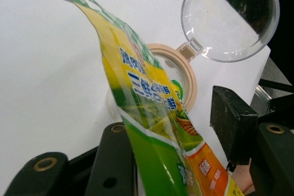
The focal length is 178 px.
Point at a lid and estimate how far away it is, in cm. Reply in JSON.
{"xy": [229, 28], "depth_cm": 16.1}
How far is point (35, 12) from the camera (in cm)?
21.7
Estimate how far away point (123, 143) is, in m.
0.069
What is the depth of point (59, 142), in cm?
19.8
